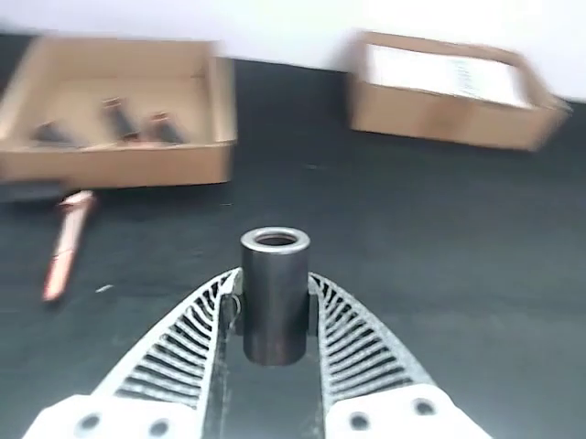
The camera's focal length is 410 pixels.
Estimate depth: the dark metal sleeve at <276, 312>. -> 0.12 m.
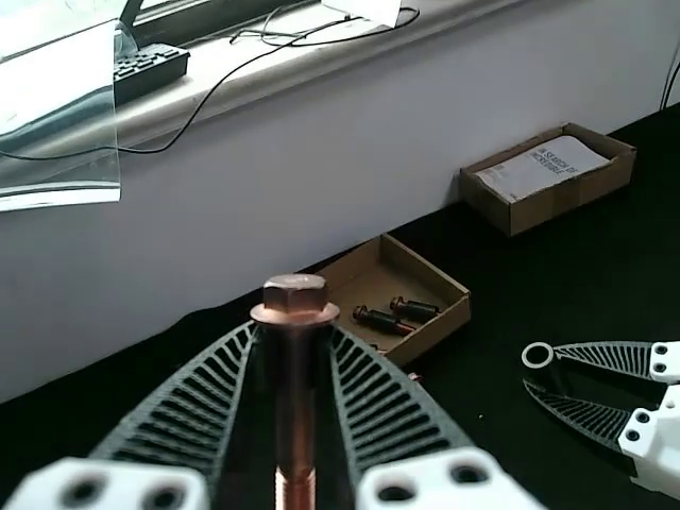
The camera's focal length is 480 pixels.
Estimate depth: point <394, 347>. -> 0.48 m.
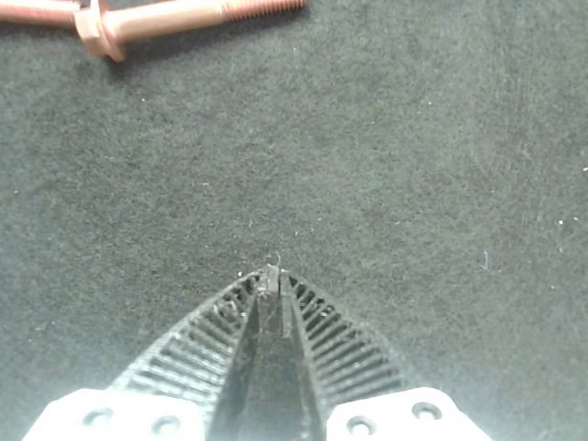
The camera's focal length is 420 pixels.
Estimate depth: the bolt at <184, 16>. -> 0.14 m.
